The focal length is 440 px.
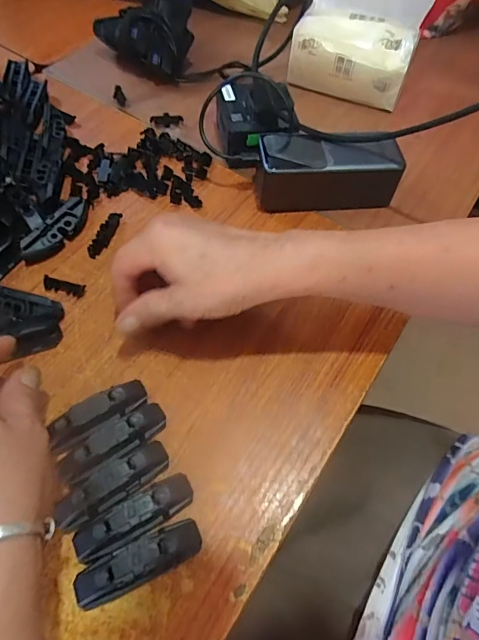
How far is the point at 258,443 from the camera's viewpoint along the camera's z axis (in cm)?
30.7

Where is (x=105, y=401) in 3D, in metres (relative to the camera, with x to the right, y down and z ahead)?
(-0.089, 0.054, 0.300)

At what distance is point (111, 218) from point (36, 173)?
89mm

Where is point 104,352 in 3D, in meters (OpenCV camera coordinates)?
(-0.103, 0.025, 0.339)

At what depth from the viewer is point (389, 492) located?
0.387 meters

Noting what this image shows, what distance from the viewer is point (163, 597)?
26.4 cm

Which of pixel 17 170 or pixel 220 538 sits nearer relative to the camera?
pixel 220 538

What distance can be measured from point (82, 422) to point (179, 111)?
0.361 metres

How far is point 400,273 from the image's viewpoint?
0.895ft

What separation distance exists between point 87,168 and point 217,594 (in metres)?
0.378

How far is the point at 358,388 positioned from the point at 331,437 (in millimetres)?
44

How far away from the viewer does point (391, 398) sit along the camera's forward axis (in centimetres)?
108.2

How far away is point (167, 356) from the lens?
33.8cm

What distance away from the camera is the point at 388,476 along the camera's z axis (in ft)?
1.281

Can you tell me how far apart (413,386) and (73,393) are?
36.76 inches

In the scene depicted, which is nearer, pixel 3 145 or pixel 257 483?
pixel 257 483

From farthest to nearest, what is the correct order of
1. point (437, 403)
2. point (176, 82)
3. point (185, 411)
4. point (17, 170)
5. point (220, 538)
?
point (437, 403), point (176, 82), point (17, 170), point (185, 411), point (220, 538)

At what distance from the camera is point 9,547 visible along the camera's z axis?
199 mm

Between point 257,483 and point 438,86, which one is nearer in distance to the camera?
point 257,483

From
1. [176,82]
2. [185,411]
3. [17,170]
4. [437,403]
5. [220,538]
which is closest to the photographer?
[220,538]

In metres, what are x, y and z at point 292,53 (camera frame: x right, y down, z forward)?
(0.060, -0.306, 0.487)

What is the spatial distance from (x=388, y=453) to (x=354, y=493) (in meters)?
0.048

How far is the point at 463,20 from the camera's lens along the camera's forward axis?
1.914ft
